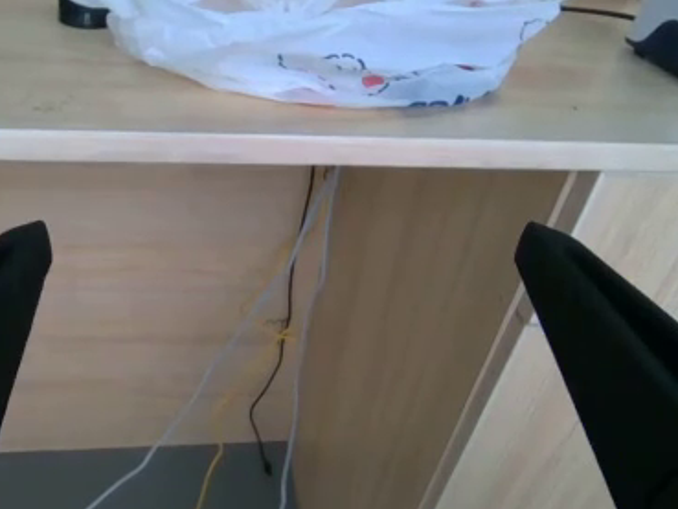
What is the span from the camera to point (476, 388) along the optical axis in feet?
1.805

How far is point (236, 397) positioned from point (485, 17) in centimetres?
90.5

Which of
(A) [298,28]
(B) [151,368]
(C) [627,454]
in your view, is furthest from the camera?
(B) [151,368]

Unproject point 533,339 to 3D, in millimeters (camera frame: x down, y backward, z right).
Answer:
(68, -504, 149)

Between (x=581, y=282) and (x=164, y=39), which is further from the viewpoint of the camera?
(x=164, y=39)

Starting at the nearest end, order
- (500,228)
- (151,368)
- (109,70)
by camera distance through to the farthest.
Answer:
(109,70)
(500,228)
(151,368)

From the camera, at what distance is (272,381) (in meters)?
1.145

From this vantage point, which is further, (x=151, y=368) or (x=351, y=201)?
(x=151, y=368)

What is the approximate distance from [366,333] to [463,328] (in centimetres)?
24.4

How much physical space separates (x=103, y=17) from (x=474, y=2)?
0.937 ft

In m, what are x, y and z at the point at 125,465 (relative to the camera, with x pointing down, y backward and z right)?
(0.424, -1.139, -0.426)

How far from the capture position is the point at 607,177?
0.412 m

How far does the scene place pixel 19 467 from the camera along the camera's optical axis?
1091 millimetres

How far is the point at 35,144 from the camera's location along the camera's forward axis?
1.000 feet

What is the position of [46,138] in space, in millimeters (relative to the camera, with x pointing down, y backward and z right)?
(-62, -305, -158)

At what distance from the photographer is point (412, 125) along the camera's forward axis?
37.5 centimetres

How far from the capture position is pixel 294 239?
3.132 feet

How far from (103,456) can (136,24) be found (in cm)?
105.4

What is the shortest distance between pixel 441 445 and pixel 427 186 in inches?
10.08

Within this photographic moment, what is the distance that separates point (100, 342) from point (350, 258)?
490 millimetres

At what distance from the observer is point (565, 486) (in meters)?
0.644

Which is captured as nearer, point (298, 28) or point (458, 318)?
point (298, 28)

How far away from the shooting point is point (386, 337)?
73.4 cm
